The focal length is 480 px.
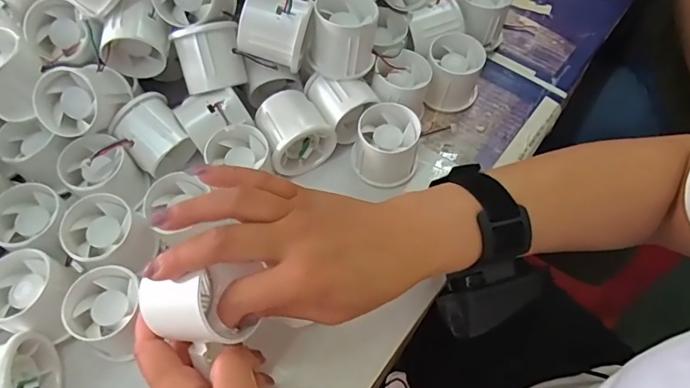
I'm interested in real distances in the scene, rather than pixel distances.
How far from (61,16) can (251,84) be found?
0.160m

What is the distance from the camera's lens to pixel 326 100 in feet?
1.303

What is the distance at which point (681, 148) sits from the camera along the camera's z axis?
329mm

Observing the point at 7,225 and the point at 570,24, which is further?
the point at 570,24

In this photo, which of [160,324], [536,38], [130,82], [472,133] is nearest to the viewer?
[160,324]

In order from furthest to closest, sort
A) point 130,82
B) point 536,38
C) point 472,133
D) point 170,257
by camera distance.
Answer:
1. point 536,38
2. point 472,133
3. point 130,82
4. point 170,257

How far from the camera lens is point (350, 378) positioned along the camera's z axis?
348 mm

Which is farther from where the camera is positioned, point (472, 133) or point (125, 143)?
point (472, 133)

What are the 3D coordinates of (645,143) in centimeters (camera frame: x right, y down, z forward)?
(21.4, -3.6, 34.4)

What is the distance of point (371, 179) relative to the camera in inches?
16.35

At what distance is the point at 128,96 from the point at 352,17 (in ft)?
0.641

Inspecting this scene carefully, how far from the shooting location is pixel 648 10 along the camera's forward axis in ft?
2.039

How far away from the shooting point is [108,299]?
0.327m

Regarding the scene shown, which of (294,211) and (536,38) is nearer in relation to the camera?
(294,211)

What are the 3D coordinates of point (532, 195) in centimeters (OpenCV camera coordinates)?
(12.7, 0.1, 32.4)

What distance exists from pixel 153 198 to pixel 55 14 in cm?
17.5

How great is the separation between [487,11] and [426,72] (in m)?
0.097

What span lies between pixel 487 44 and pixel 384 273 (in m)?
0.308

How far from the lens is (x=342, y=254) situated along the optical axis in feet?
0.849

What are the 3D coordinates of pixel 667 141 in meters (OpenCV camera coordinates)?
(0.228, -0.037, 0.341)

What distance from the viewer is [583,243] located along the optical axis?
1.085 feet

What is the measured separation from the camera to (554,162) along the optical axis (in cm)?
33.2

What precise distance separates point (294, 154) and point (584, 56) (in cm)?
32.1
